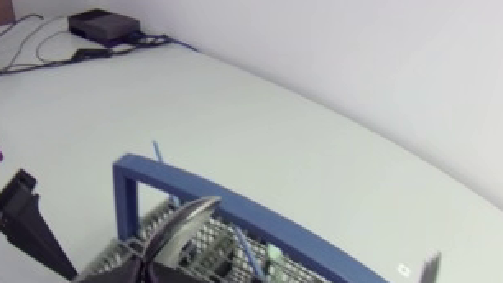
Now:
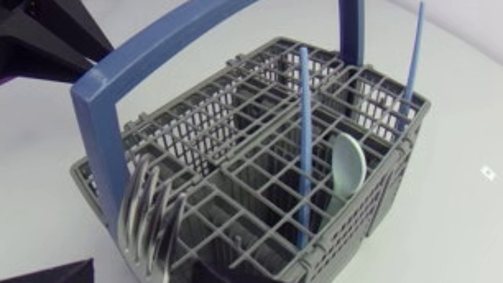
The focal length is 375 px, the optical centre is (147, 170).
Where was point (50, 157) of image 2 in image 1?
out of view
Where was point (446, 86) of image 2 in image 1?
[359, 186]
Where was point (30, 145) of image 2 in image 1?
out of view
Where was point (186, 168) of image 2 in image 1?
out of view
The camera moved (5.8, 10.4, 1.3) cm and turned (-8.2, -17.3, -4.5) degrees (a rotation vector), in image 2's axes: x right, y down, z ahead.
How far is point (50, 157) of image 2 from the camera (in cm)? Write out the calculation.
In image 1: out of view, so can't triangulate
Depth: about 45.2 cm
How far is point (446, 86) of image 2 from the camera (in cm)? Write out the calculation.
In image 1: (359, 186)
Lens distortion: too large to triangulate
Depth: about 37.5 cm
